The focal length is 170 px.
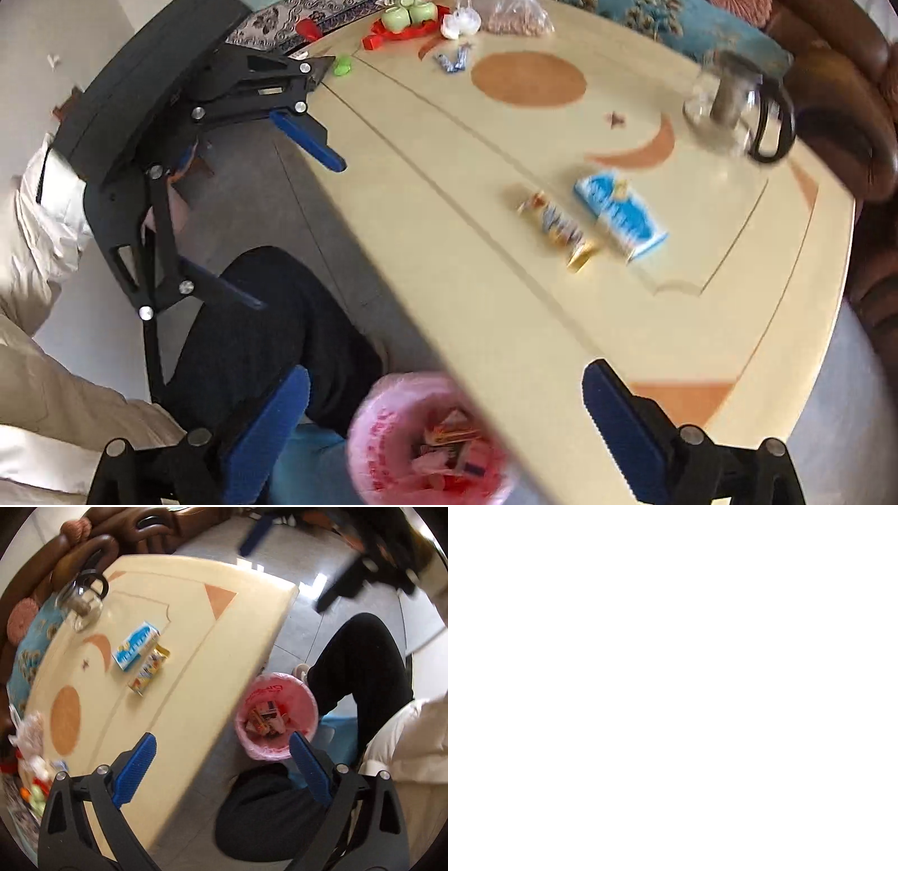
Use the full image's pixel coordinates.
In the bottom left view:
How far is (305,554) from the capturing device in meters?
1.062

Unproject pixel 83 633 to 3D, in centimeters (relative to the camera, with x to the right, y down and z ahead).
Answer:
(-45.4, -17.2, 39.8)

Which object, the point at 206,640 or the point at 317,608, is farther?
the point at 206,640

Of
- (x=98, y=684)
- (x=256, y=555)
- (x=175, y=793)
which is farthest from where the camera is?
(x=256, y=555)

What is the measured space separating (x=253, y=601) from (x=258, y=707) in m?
0.426

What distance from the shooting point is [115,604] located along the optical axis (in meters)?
0.411

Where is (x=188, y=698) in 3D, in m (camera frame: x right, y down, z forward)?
(-0.064, 0.021, 0.310)

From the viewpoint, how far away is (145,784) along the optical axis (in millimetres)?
270

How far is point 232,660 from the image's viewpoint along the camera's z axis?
1.059 feet

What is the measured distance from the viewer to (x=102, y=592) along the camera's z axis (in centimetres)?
39.2

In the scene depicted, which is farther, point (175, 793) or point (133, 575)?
point (133, 575)

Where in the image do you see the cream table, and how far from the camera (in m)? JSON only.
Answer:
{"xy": [173, 720], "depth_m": 0.301}

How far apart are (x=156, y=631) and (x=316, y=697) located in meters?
0.584

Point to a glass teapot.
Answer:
(83, 597)

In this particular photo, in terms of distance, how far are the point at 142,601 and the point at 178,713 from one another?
337mm

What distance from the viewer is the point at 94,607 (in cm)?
38.3

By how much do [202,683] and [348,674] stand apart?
410 mm

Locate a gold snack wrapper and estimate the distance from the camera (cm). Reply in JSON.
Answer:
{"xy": [150, 668], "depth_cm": 30.6}

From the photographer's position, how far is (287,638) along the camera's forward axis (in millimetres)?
835

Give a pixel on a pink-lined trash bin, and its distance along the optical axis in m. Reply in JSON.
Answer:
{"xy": [280, 751], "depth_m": 0.494}

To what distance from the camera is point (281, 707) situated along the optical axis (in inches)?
26.57
